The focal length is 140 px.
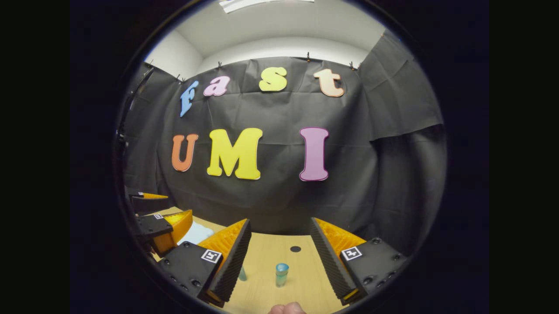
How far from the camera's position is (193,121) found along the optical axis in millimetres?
860

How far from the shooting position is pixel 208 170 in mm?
824

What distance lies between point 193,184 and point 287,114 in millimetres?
782

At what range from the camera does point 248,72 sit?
0.76 metres

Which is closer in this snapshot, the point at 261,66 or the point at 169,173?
the point at 261,66

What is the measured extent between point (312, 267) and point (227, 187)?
2.177 ft

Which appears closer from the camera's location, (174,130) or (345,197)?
(345,197)

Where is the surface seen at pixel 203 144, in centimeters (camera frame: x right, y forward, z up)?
(-47.5, 83.3, 19.4)

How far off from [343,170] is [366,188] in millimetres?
204

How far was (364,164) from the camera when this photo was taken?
2.424 ft

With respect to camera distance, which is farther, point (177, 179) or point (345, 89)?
point (177, 179)

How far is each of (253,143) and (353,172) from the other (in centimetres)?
59.4

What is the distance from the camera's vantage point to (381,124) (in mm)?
690

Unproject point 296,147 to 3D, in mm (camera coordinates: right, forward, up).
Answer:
(102, 724, 136)

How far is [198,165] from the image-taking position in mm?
839

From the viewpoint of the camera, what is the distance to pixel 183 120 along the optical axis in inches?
34.78

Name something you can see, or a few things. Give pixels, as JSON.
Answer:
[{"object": "blue cap", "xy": [282, 267]}, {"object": "pale case", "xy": [197, 233]}]

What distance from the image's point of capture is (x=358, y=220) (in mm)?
748
